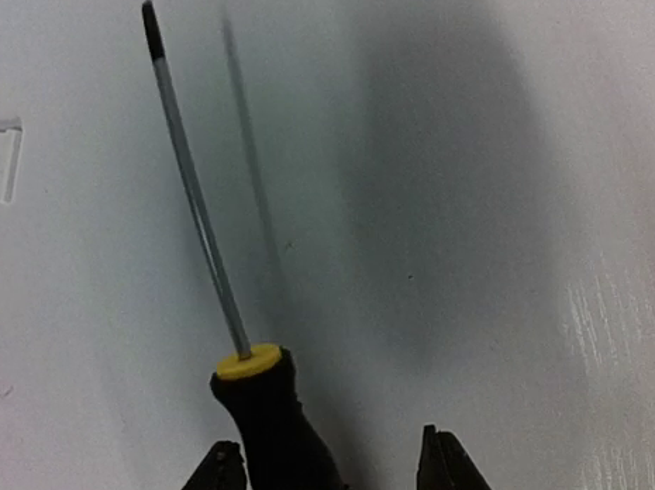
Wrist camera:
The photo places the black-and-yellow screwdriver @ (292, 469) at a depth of 109 millimeters.
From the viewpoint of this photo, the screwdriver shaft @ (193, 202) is 127 millimeters away.
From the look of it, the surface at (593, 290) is 102 millimeters from the camera.
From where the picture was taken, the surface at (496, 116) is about 108 millimeters away.
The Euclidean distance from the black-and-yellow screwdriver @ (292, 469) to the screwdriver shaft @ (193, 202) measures 74 millimeters.
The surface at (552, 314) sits 104 millimeters from the camera.
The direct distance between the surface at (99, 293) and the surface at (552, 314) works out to 126 millimeters.
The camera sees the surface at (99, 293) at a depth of 136 millimeters.
